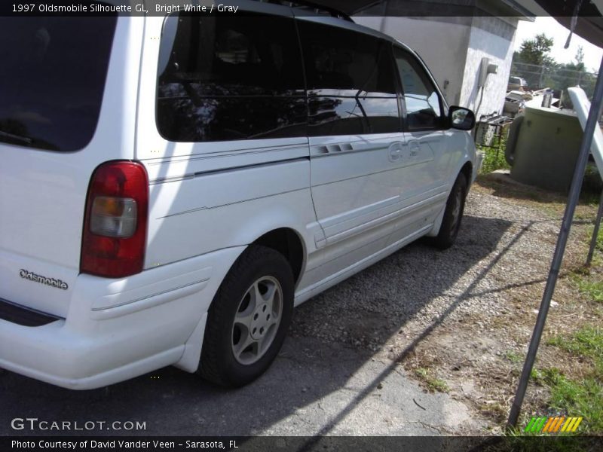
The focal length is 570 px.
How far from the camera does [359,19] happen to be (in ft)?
32.1

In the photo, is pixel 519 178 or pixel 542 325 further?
pixel 519 178

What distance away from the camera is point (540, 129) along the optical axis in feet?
31.0

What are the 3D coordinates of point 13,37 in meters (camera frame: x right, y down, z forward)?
(-1.18, -0.77, 2.36)

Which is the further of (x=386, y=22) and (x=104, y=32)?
(x=386, y=22)

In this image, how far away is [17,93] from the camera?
2316 millimetres

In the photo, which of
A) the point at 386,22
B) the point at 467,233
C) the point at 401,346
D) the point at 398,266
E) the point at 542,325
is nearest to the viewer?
the point at 542,325

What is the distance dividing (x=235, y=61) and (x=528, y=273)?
3.80 m

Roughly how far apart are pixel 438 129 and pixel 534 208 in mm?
4022

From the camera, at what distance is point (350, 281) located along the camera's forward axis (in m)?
4.67

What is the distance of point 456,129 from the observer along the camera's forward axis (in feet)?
17.2

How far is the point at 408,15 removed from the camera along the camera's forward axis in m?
9.61

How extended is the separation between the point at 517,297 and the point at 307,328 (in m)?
1.99

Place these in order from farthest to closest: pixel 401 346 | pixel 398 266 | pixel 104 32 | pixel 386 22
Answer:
pixel 386 22
pixel 398 266
pixel 401 346
pixel 104 32

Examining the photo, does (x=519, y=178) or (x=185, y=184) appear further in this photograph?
(x=519, y=178)

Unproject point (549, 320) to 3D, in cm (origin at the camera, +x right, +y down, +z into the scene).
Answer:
(188, 72, 437)

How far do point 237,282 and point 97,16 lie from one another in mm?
1280

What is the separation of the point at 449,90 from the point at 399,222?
6136mm

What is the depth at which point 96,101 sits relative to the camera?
2.17 m

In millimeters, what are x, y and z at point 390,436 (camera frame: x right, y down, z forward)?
(442, 1041, 2840)

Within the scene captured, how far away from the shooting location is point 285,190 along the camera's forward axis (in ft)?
9.64

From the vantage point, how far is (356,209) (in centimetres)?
367

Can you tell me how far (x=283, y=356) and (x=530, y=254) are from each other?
362cm
